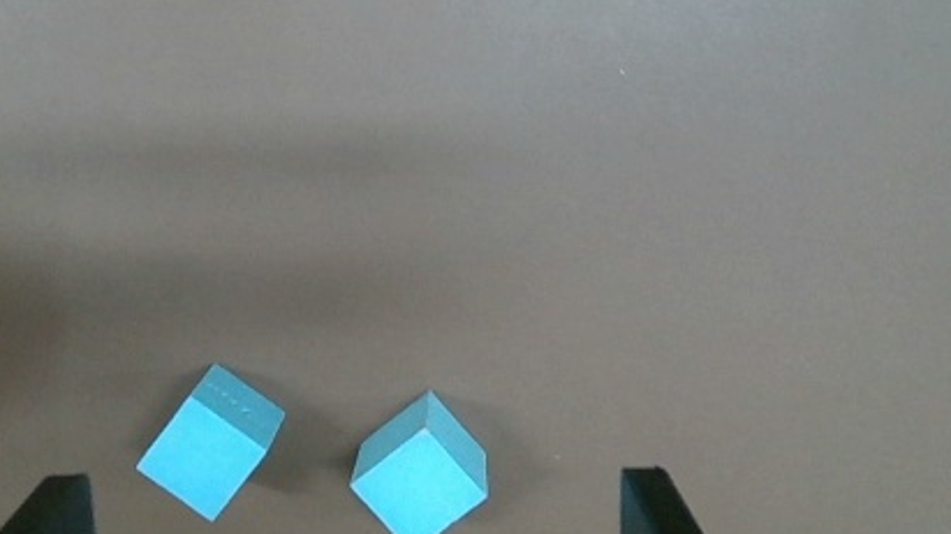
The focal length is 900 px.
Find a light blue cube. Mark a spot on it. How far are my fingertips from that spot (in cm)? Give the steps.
Where the fingertips would meet: pixel (360, 482), depth ~ 16.4 cm
Light blue cube: pixel (220, 431), depth ~ 54.6 cm
Ahead = object depth - fingertip depth = 54.6 - 16.4 = 38.2 cm
Right of the fingertips ~ -11.0 cm
Down from the fingertips ~ 10.8 cm
Total distance = sqrt(ahead**2 + right**2 + down**2) = sqrt(38.2**2 + (-11.0)**2 + 10.8**2) = 41.2 cm
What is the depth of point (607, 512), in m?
0.598
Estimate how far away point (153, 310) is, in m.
0.598
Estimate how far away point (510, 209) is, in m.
0.576
